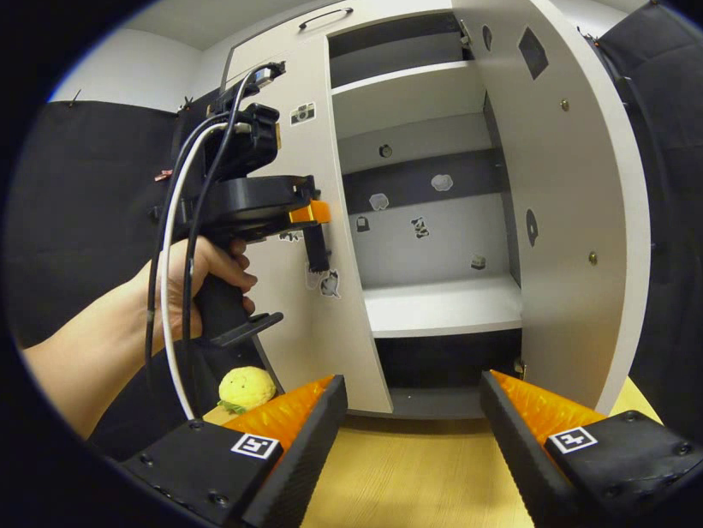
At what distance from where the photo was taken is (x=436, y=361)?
62.1 centimetres

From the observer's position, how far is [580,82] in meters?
0.064

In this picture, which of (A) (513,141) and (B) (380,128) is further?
(B) (380,128)

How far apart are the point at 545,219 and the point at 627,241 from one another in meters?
0.127

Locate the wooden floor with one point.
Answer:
(407, 489)

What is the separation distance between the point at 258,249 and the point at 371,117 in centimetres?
39.2

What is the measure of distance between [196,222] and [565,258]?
253 mm

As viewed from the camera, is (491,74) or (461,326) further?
(461,326)

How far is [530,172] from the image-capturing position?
197 millimetres

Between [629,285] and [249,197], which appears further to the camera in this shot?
[249,197]

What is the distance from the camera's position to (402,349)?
71.4 centimetres

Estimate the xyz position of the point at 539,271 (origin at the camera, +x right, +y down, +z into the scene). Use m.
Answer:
(0.183, 0.010, 0.225)

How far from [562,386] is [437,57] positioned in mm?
731

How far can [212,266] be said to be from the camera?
193 mm

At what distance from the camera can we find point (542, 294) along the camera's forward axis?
0.219 m

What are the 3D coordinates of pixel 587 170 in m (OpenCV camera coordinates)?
(0.115, -0.054, 0.091)

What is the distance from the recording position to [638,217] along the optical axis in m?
0.065

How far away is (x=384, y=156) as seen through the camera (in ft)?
2.036
